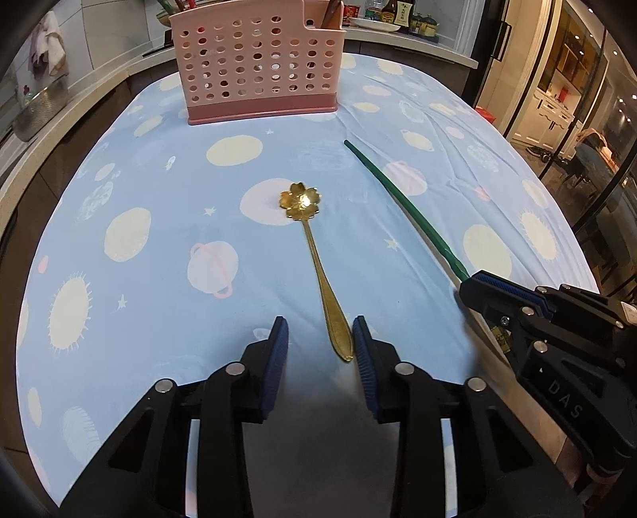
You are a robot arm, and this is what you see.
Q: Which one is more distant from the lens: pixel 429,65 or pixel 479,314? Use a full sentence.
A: Of pixel 429,65 and pixel 479,314, the one with the larger depth is pixel 429,65.
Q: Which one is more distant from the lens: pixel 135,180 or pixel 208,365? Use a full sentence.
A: Of pixel 135,180 and pixel 208,365, the one with the larger depth is pixel 135,180.
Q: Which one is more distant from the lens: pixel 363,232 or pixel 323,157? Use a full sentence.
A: Of pixel 363,232 and pixel 323,157, the one with the larger depth is pixel 323,157.
